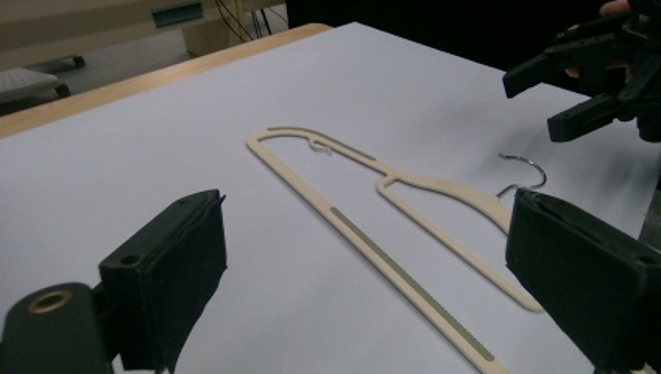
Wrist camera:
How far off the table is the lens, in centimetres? about 20.4 cm
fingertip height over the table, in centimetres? about 12.2 cm
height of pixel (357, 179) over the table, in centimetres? about 0.0 cm
